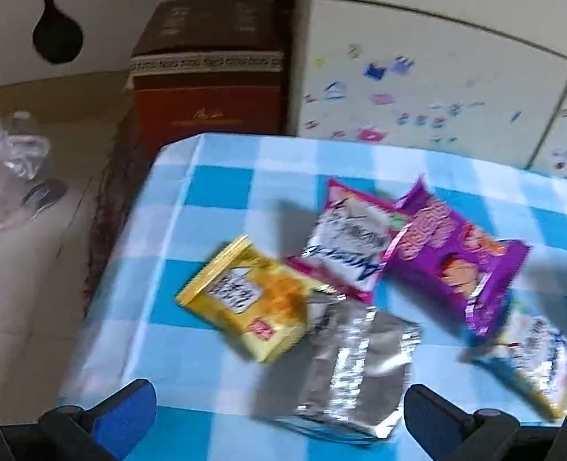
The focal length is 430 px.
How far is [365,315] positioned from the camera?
0.242 m

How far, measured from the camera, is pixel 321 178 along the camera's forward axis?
37.2 centimetres

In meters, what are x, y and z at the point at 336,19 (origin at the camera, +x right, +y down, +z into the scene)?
(0.044, -0.179, 0.324)

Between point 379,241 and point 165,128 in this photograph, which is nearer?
point 379,241

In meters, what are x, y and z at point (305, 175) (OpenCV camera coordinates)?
(0.019, -0.049, 0.374)

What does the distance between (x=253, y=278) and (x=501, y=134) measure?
1.002ft

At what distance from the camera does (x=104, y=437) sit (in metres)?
0.096

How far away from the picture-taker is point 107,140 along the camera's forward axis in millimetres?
853

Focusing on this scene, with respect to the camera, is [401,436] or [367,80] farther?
[367,80]

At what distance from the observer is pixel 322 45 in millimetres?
344

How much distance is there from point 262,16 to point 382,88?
0.351 meters

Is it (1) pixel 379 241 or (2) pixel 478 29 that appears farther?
(2) pixel 478 29

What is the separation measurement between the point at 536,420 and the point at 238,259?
0.780 ft

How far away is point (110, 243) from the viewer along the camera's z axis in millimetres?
626

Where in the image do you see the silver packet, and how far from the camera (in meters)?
(345, 368), 0.222 meters

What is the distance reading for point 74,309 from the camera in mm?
572

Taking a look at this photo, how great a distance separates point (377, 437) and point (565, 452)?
15.2 cm

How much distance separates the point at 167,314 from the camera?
0.270 metres
